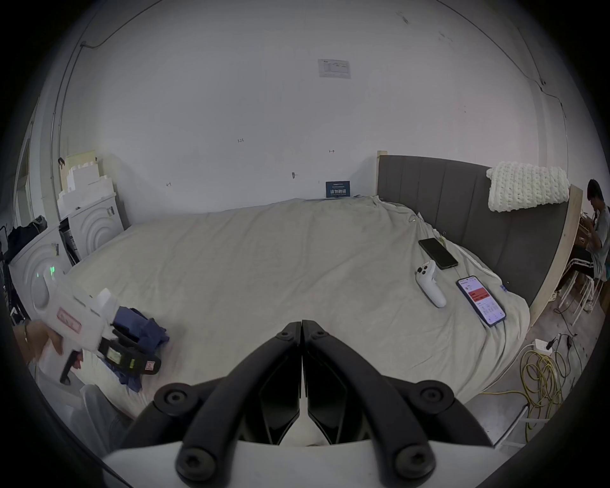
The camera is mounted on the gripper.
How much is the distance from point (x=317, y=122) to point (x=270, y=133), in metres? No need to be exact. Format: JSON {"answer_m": 0.32}
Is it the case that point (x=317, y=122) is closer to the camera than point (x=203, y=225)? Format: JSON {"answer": false}
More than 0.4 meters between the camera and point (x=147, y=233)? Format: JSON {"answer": true}
